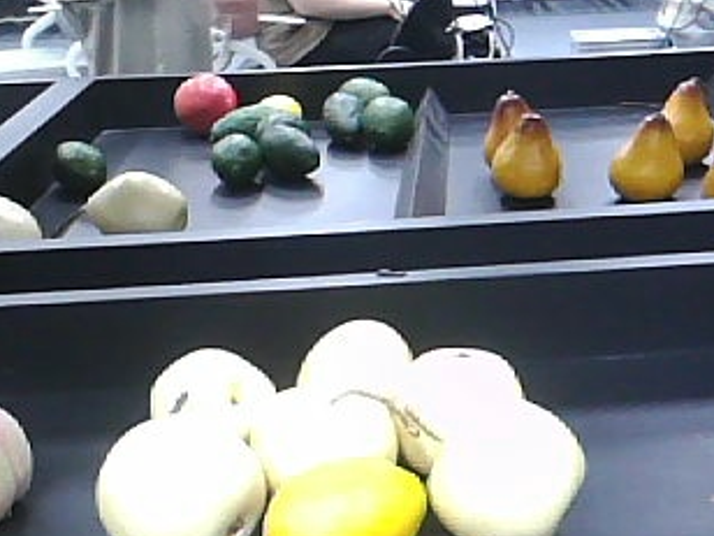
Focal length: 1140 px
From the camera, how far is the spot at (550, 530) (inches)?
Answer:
Approximately 23.3 inches
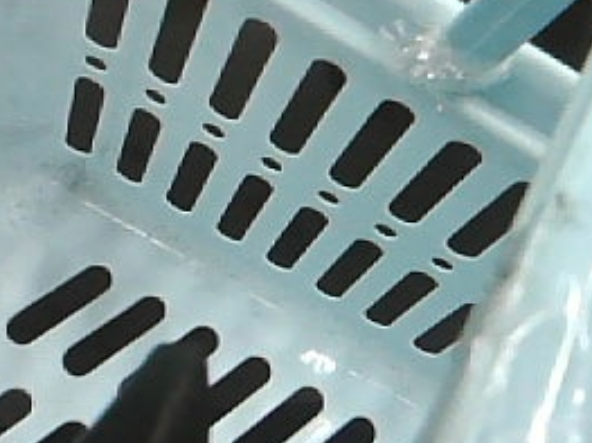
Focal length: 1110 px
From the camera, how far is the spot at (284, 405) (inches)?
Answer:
Approximately 13.2 inches
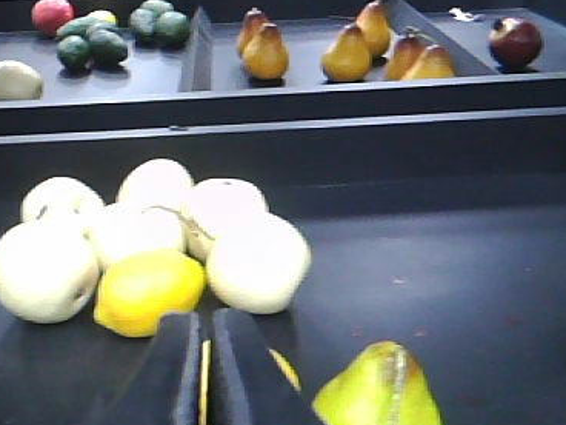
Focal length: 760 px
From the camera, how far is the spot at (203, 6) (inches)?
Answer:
Approximately 61.7 inches
